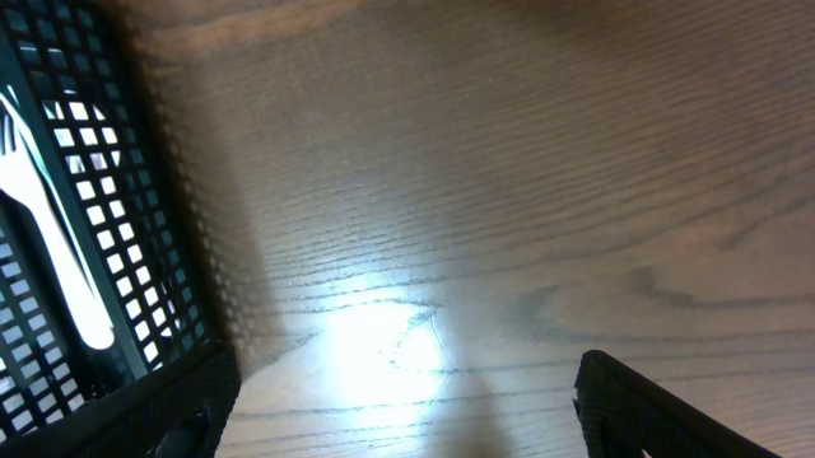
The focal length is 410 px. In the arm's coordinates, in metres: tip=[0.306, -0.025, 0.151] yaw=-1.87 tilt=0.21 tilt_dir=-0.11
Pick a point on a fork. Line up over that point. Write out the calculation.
Fork: pixel (21, 185)
Going straight down, the gripper lands at: (415, 224)
Offset right in the picture ≈ -0.243 m
Offset up in the picture ≈ 0.022 m
Picture right, in the arm's axes = (cos(yaw), sin(yaw)) = (cos(-1.87), sin(-1.87)) = (-0.295, -0.956)
Picture up, in the arm's axes = (-sin(yaw), cos(yaw)) = (0.956, -0.295)
Move = offset right × picture right + offset up × picture up = -0.243 × (-0.295, -0.956) + 0.022 × (0.956, -0.295) = (0.093, 0.226) m
New position = tip + move = (0.306, -0.025) + (0.093, 0.226) = (0.399, 0.201) m
Distance to move = √(0.093² + 0.226²) = 0.244 m
Lined up already (within 0.02 m)? 0.244 ≥ 0.02, so no
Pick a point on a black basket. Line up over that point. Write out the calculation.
Black basket: pixel (69, 89)
Going straight down, the gripper lands at: (415, 224)
Offset right in the picture ≈ -0.161 m
Offset up in the picture ≈ 0.074 m
Picture right, in the arm's axes = (cos(yaw), sin(yaw)) = (cos(-1.87), sin(-1.87)) = (-0.295, -0.956)
Picture up, in the arm's axes = (-sin(yaw), cos(yaw)) = (0.956, -0.295)
Move = offset right × picture right + offset up × picture up = -0.161 × (-0.295, -0.956) + 0.074 × (0.956, -0.295) = (0.118, 0.132) m
New position = tip + move = (0.306, -0.025) + (0.118, 0.132) = (0.424, 0.107) m
Distance to move = √(0.118² + 0.132²) = 0.177 m
Lined up already (within 0.02 m)? 0.177 ≥ 0.02, so no
